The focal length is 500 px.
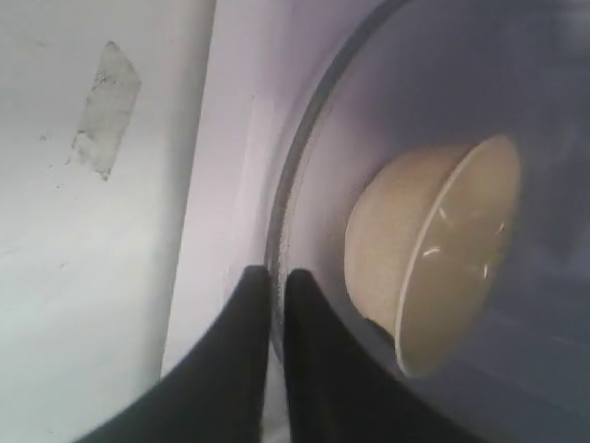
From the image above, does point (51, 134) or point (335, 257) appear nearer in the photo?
point (51, 134)

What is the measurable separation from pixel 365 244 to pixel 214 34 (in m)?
0.115

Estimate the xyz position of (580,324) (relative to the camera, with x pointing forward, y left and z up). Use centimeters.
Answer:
(40.7, -22.4, -8.0)

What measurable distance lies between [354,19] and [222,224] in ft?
0.365

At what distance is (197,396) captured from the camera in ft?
0.242

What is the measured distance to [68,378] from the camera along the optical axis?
0.224 metres

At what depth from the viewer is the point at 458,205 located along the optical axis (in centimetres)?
28.7

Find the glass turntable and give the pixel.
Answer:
[300,165]

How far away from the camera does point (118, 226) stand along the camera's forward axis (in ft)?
0.736

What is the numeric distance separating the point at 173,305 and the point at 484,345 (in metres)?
0.314

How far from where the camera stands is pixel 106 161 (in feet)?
0.696

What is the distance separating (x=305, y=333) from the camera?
0.098 metres

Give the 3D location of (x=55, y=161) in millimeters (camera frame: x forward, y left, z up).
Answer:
(196, 93, 23)

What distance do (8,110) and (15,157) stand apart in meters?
0.017

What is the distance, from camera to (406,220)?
21.7 centimetres

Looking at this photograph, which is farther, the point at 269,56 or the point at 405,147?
the point at 405,147

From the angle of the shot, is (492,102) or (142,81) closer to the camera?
(142,81)

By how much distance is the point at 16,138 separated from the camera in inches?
7.19

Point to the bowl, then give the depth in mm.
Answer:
(443, 247), 296 mm
